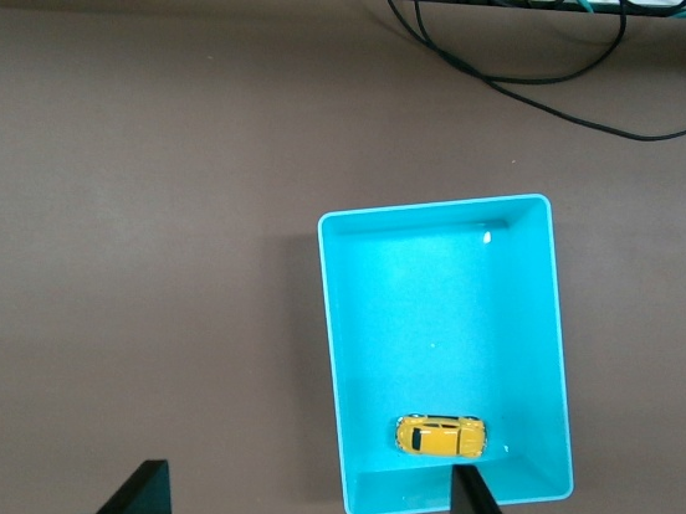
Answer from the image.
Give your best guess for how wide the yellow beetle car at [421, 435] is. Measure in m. 0.045 m
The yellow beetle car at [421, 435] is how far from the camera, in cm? 56.4 cm
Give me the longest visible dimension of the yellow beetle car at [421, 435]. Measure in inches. 4.1 in
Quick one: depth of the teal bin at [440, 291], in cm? 59.1 cm
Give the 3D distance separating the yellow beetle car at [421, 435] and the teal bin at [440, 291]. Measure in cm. 17.4 cm
